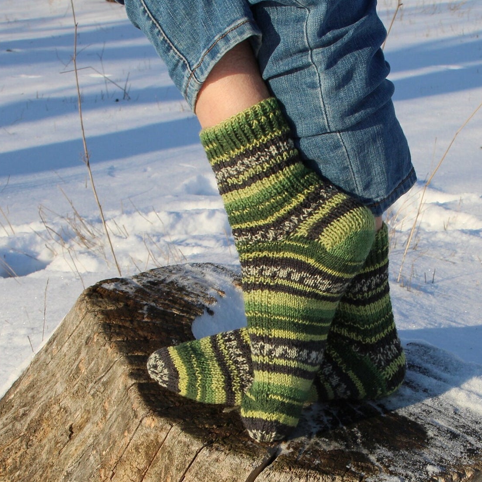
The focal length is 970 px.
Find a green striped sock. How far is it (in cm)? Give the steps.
Location: (283, 258)
Endpoints: (270, 98), (293, 428)
Size in pixels = √((293 - 270)² + (428 - 98)²) = 331 px
True size ≈ 32.5 cm
Depth = focal length × true size / size in pixels = 970 × 32.5 / 331 = 95.2 cm
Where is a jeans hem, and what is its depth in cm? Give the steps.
Location: (216, 55)
Endpoints: (184, 97), (250, 19)
Size in pixels = √((250 - 184)² + (97 - 19)²) = 102 px
True size ≈ 9.4 cm
Depth = focal length × true size / size in pixels = 970 × 9.4 / 102 = 89.4 cm
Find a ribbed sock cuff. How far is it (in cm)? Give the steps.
Location: (244, 130)
Endpoints: (204, 148), (282, 113)
Size in pixels = √((282 - 204)² + (148 - 113)²) = 85 px
True size ≈ 8.1 cm
Depth = focal length × true size / size in pixels = 970 × 8.1 / 85 = 92.4 cm
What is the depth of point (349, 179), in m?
0.95
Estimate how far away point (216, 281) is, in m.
1.25
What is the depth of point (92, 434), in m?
1.01
